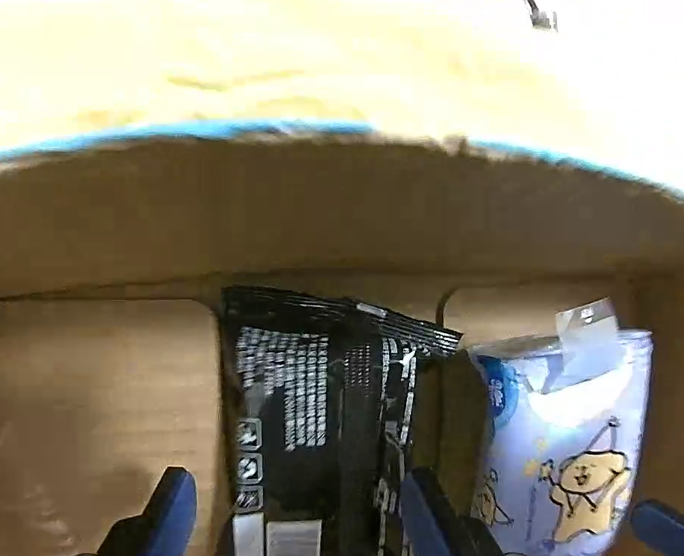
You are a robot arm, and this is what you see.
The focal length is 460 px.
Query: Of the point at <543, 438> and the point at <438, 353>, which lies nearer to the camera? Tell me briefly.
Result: I'd say the point at <543, 438>.
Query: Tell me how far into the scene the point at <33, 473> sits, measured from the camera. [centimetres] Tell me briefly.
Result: Its depth is about 12.6 centimeters.
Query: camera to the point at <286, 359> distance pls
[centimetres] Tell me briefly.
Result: The point at <286, 359> sits about 13.7 centimeters away.
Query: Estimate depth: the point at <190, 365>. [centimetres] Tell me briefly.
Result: Its depth is about 14.1 centimeters.
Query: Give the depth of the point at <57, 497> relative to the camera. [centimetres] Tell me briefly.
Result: The point at <57, 497> sits about 12.7 centimeters away.
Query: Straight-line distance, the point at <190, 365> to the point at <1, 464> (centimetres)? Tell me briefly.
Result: Somewhere around 8.6 centimeters.
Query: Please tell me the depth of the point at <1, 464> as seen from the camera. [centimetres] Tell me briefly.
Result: About 12.3 centimeters from the camera.
